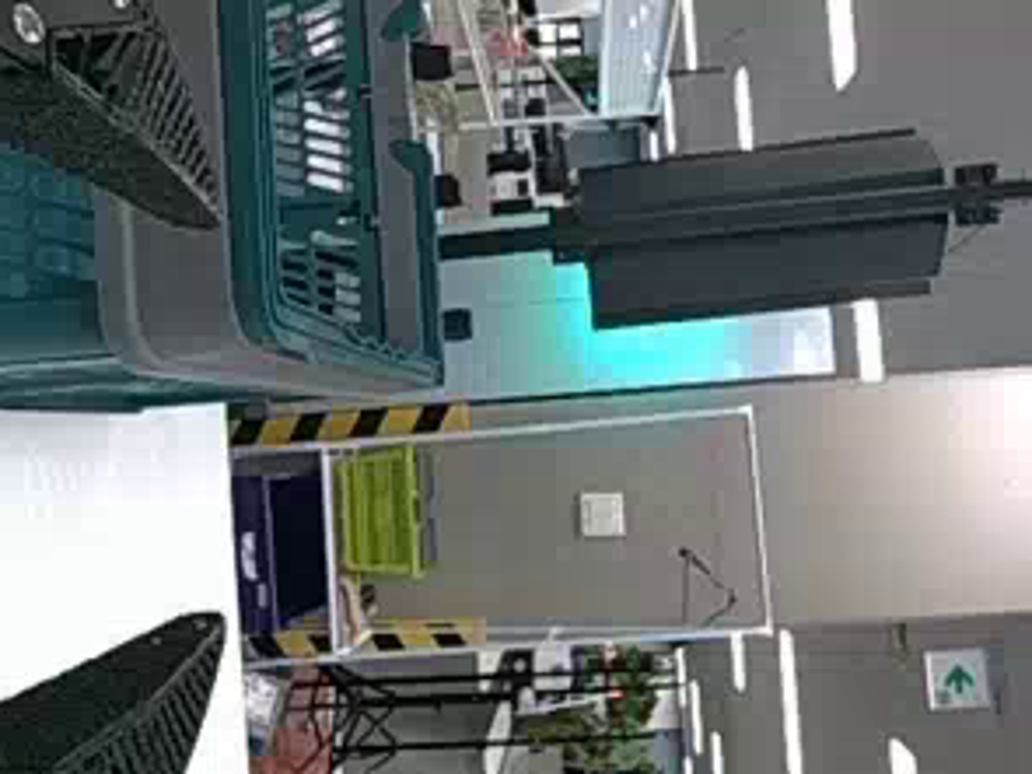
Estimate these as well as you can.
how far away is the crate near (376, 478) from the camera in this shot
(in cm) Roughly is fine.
It's 199 centimetres away.
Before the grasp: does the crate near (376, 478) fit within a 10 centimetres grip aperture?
no
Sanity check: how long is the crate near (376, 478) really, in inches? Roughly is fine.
Around 12 inches, longest side.
